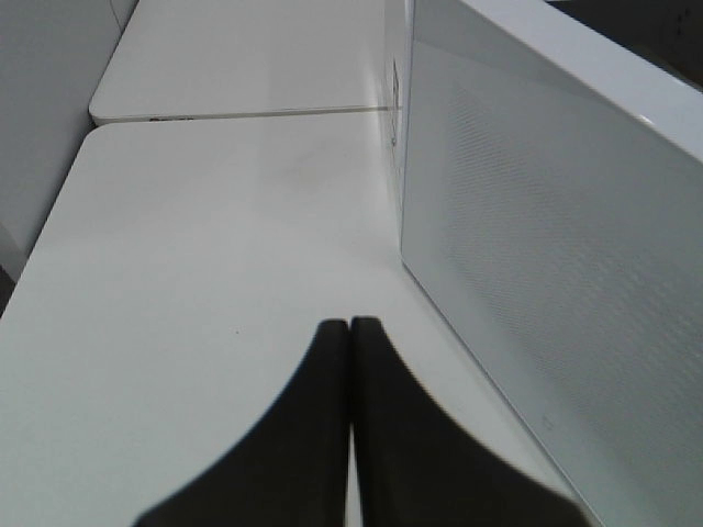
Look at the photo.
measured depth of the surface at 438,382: 403 millimetres
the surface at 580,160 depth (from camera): 238 millimetres
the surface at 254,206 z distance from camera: 533 millimetres
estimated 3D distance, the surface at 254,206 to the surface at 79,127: 246 millimetres
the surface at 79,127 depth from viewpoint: 618 millimetres
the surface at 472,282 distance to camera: 371 millimetres
